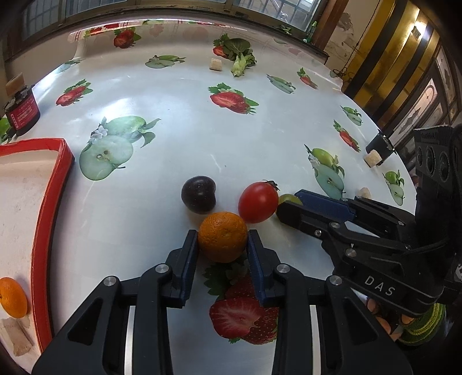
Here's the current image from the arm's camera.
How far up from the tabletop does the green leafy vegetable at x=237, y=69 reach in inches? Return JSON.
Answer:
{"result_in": 1.1}
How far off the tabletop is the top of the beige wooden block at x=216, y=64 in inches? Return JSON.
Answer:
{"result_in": 0.8}
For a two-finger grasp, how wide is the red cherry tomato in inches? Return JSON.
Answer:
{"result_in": 1.2}
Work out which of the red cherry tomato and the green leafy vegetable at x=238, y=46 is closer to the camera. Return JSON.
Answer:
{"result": "red cherry tomato"}
